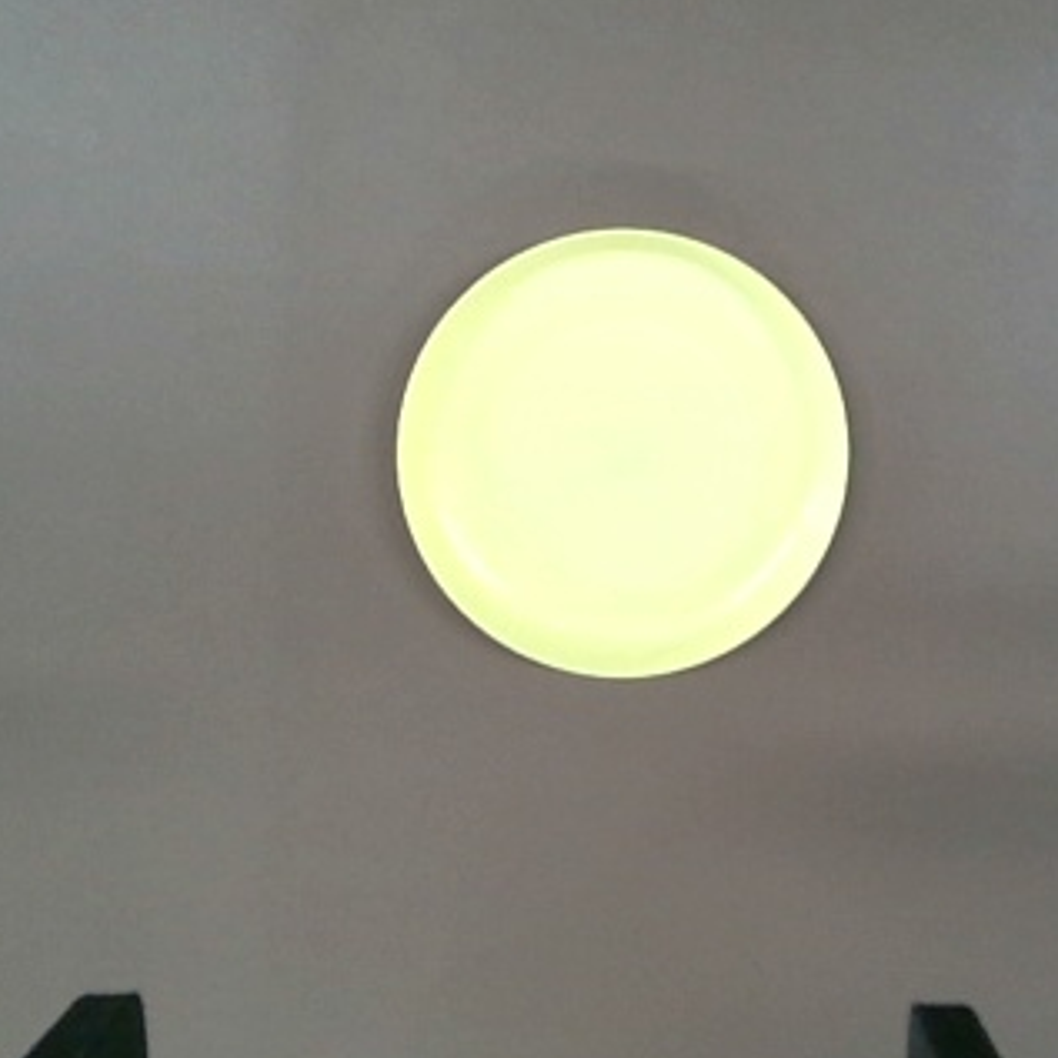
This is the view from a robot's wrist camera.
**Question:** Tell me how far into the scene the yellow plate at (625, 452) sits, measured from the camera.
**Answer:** Roughly 21.4 inches from the viewpoint.

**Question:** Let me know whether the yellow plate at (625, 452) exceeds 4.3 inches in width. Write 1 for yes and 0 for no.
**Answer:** 1

